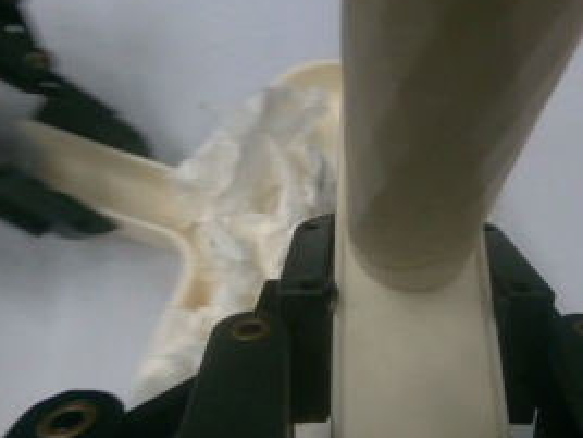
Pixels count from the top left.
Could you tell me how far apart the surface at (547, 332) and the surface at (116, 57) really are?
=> Approximately 9.3 inches
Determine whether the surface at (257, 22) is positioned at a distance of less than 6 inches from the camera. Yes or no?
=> No
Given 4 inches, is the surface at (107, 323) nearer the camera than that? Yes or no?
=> No
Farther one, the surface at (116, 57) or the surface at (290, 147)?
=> The surface at (116, 57)
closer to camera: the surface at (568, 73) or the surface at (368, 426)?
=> The surface at (368, 426)
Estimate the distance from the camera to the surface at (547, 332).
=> Approximately 2.8 inches
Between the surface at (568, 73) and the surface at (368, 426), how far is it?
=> Approximately 9.9 inches
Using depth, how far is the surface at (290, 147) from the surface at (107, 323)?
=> Approximately 3.7 inches
